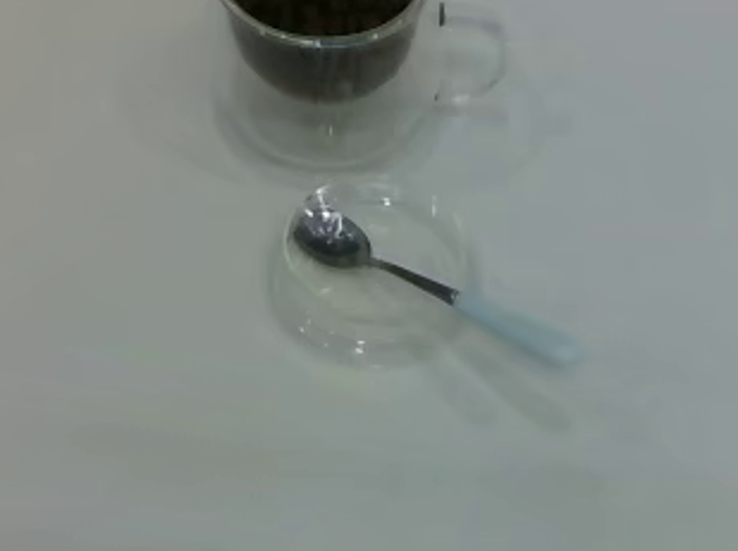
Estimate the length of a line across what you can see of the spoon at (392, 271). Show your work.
Real span: about 12.7 cm
Edge pixels: (297, 220), (567, 367)
Span in the image = sqrt((567 - 297)^2 + (367 - 220)^2) = 307 px
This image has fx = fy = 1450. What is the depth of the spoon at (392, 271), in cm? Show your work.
Depth = focal length * real span / span in the image = 1450 * 12.7 / 307 = 60.0 cm
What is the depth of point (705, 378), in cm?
57.4
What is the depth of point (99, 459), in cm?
53.5
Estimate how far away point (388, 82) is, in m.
0.646
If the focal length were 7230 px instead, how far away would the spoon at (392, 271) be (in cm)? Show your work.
Depth = focal length * real span / span in the image = 7230 * 12.7 / 307 = 299.1 cm
